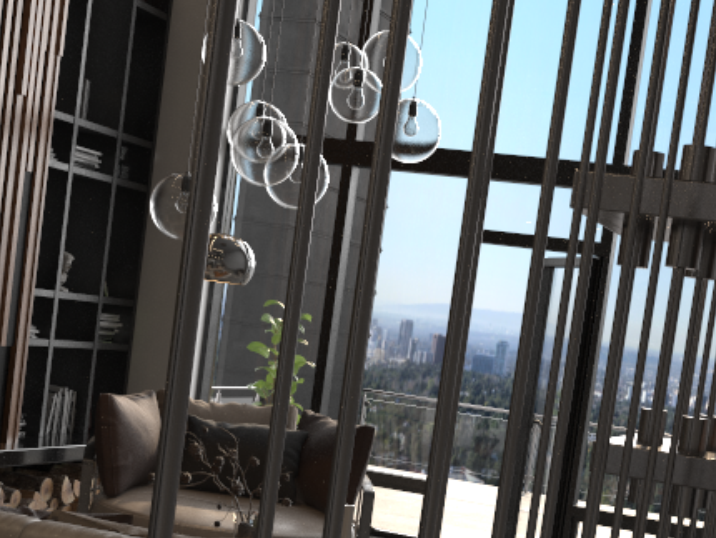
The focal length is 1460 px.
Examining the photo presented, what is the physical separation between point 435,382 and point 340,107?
14.3ft

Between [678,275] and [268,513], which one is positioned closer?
[268,513]

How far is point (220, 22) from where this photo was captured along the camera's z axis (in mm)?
381

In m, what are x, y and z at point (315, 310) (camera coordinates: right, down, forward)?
(-0.28, 0.28, 9.50)

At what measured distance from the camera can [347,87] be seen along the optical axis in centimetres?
501

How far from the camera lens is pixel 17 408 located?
322 inches

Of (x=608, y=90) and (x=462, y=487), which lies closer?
(x=608, y=90)

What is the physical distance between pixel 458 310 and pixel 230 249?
607cm

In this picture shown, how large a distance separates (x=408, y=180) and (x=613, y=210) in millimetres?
8224

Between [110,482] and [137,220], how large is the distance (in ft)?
9.64

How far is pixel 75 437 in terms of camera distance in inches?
352

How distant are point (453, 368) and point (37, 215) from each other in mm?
7819

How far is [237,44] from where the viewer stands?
17.9 ft

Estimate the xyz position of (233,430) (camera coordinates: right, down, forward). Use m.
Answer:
(-0.65, 0.85, 7.61)

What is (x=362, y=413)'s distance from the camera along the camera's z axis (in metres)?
9.33

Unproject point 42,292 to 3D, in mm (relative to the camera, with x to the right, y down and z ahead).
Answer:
(-1844, 143, 8600)

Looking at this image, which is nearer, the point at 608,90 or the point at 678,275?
the point at 608,90

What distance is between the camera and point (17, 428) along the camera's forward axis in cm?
818

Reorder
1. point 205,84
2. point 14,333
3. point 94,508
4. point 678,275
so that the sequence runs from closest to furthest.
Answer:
point 205,84, point 678,275, point 94,508, point 14,333

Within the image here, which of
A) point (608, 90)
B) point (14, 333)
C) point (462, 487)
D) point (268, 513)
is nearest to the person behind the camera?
point (268, 513)

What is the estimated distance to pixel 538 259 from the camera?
0.72 m

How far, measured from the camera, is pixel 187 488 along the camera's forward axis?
296 inches

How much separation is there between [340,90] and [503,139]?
13.9 feet
